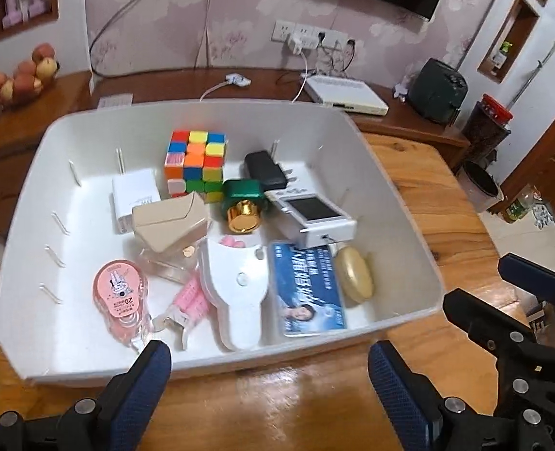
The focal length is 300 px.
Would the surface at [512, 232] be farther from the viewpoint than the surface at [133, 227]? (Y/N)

Y

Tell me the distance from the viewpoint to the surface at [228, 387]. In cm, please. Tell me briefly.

The surface at [228, 387] sits about 19.9 cm away.

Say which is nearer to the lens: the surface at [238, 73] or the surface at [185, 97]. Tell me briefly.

It's the surface at [185, 97].

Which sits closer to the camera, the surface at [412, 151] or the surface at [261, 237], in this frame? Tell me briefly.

It looks like the surface at [261, 237] is nearer.

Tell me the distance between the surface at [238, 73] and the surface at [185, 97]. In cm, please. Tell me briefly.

29.2 cm or so.

